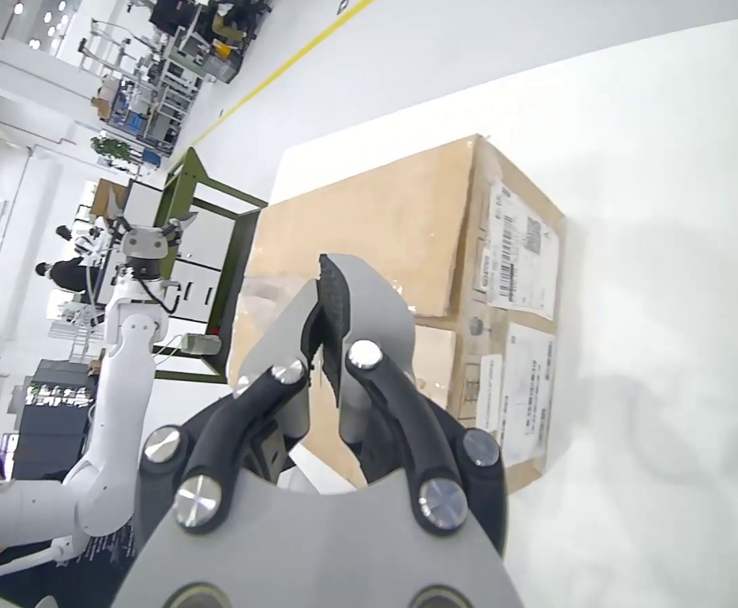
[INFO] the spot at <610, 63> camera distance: 288 mm
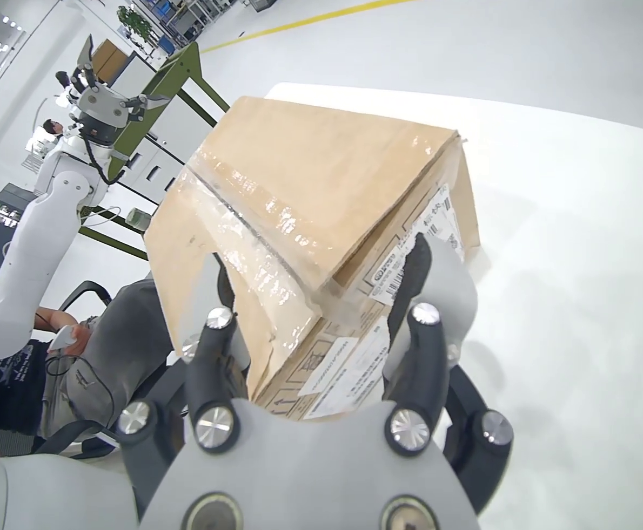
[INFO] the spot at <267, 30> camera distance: 2770 mm
